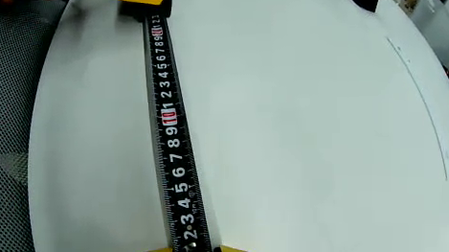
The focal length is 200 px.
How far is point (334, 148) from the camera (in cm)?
14.9
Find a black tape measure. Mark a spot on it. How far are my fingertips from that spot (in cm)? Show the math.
Where the fingertips would meet: at (202, 239), depth ≈ 12.5 cm
Black tape measure: at (178, 180), depth ≈ 12.0 cm
Ahead = object depth − fingertip depth = 12.0 − 12.5 = -0.5 cm
Right of the fingertips ≈ -1.5 cm
Down from the fingertips ≈ -4.1 cm
Distance = √(ahead² + right² + down²) = √((-0.5)² + (-1.5)² + (-4.1)²) = 4.4 cm
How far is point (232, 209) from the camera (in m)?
0.136
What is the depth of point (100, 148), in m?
0.148
